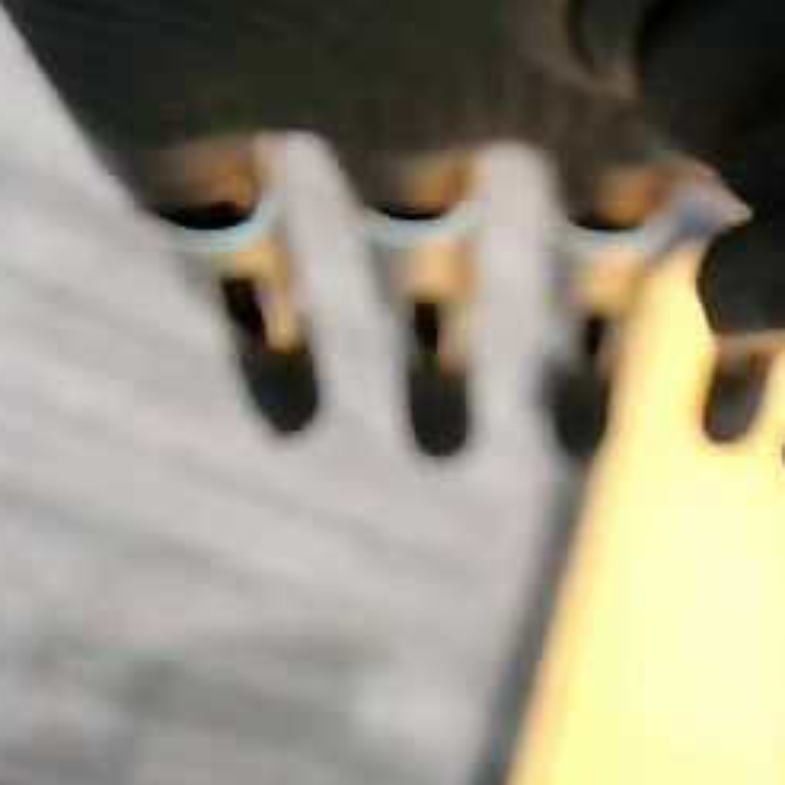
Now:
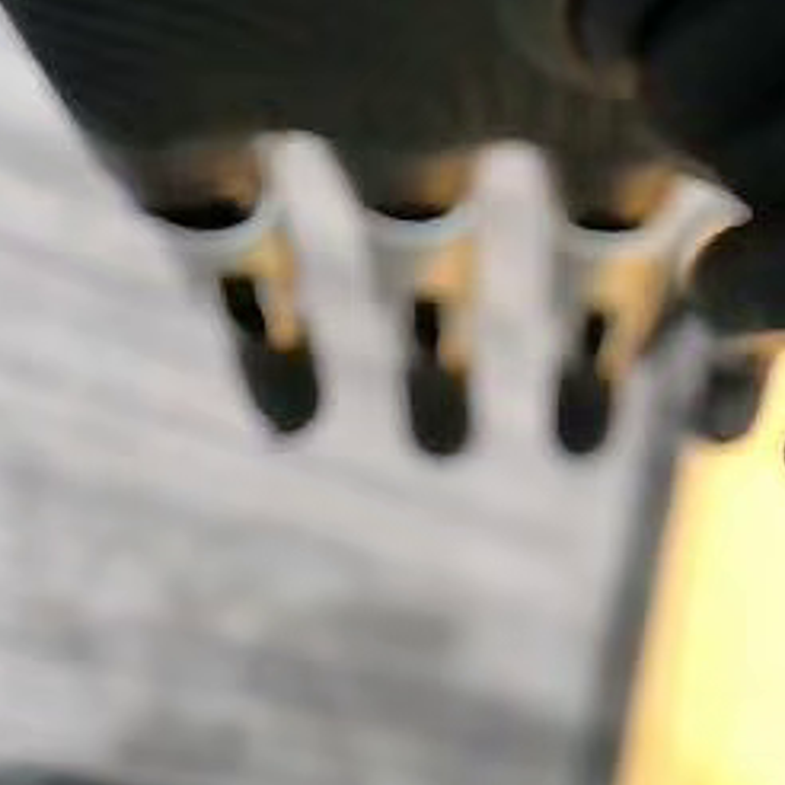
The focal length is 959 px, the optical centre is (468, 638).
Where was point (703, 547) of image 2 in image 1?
[592, 593]
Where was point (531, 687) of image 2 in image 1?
[424, 718]
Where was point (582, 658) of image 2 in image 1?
[475, 693]
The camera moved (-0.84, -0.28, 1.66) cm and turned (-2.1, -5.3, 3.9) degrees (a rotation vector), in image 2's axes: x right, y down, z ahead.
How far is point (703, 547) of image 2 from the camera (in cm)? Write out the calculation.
Same point in image 1: (592, 593)
Lens distortion: small
Corrected for the turn = (592, 593) rotated by (2.1, 5.3, -3.9) degrees = (679, 545)
Parallax in x = 679 - 703 = -24 px
Pixels from centre = 679 - 468 = 211 px
Depth = (focal length × move right - pixels from centre × move ahead) / parallax = (959 × (-0.84) - 211 × 1.66) / (-24) = (-805.56 - 350.26) / (-24) = -1155.82 / (-24) = 48.2 cm
